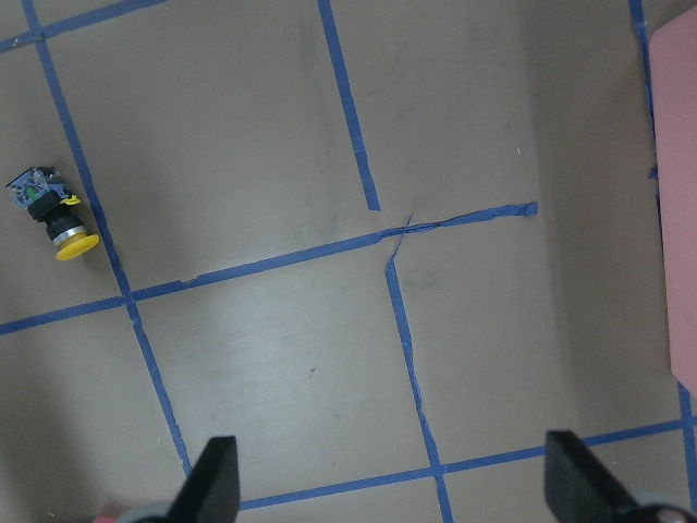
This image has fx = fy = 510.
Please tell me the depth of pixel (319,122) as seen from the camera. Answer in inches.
About 16.7 inches.
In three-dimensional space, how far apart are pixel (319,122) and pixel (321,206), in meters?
About 0.070 meters.
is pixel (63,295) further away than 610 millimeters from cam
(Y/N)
N.
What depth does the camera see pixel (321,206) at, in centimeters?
About 44.0 centimeters.
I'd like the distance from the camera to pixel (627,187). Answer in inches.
About 16.6 inches.
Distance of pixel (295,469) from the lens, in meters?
About 0.499 meters.
